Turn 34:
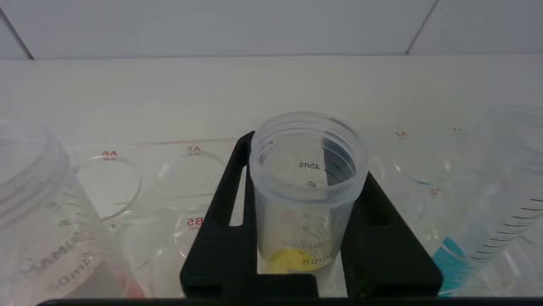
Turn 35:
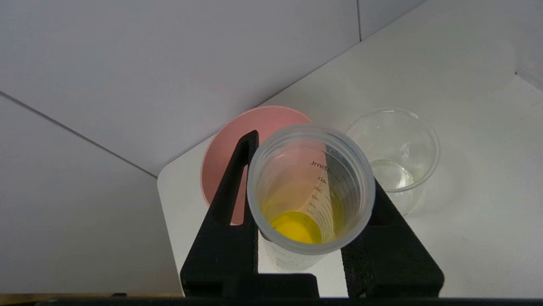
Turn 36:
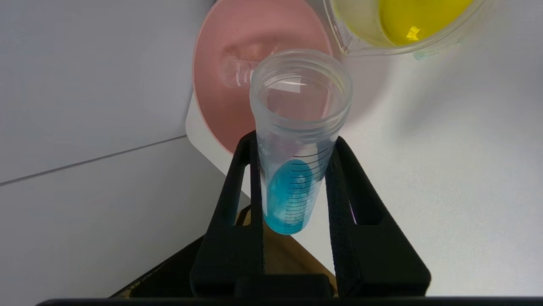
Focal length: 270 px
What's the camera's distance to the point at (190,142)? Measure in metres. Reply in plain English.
In this image, the depth of the point at (190,142) is roughly 0.454 meters.
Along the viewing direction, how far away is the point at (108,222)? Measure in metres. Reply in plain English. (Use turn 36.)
The photo places the point at (108,222) at a depth of 0.398 meters.
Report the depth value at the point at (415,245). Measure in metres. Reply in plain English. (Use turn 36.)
The z-distance from the camera to the point at (415,245) is 0.268 meters.
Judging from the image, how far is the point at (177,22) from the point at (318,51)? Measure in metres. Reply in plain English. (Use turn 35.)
A string stretched from the point at (177,22) to the point at (318,51) would measure 0.208 meters.
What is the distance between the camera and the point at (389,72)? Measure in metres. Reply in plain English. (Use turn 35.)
The distance from the camera to the point at (389,72) is 0.391 meters.
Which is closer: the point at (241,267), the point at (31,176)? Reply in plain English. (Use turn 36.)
Of the point at (241,267) and the point at (31,176), the one in front from the camera's view is the point at (241,267).
